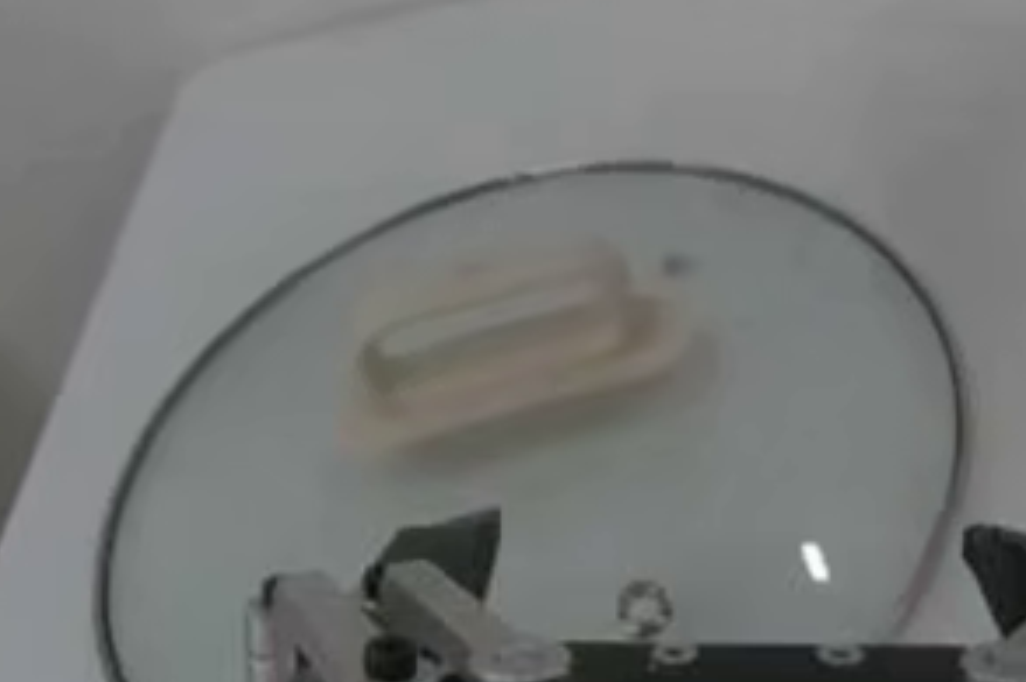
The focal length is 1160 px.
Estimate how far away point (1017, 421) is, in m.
0.355
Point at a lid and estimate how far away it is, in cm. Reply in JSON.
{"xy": [618, 351], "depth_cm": 35.3}
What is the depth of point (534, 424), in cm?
37.5
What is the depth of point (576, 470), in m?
0.360
